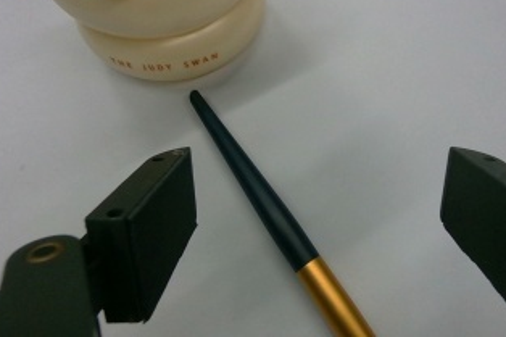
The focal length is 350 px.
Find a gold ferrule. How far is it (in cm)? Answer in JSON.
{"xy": [342, 316], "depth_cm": 13.5}
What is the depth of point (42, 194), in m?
0.164
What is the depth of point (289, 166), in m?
0.170
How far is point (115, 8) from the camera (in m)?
0.139
